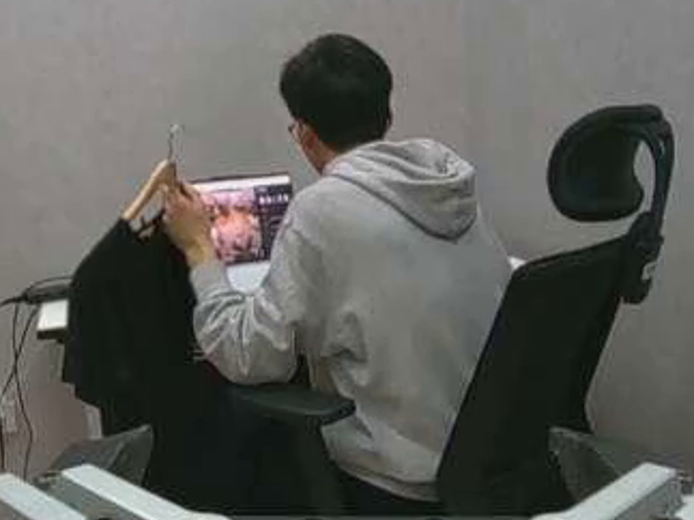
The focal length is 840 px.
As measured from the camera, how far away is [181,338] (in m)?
1.56

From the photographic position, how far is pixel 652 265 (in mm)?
1209

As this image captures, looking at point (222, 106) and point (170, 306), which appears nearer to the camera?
point (170, 306)

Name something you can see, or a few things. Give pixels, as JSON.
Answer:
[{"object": "wooden hanger", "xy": [147, 192]}]

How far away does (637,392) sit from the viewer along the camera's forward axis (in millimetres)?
1852

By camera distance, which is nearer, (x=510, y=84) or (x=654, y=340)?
(x=654, y=340)

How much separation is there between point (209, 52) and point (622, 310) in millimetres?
1235

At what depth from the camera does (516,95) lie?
2.20 m

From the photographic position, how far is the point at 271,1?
7.457ft

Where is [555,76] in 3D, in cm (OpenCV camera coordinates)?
(49.4, -43.6, 201.8)

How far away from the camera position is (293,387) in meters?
1.36

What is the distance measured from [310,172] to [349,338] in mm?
1091

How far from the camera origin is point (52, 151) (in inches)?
85.44

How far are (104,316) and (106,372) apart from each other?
0.09 metres

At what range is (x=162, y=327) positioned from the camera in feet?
4.91

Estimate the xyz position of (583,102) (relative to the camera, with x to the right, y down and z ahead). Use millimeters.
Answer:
(532, -356, 1920)

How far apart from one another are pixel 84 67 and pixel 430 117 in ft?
3.18

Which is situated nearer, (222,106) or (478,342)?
(478,342)
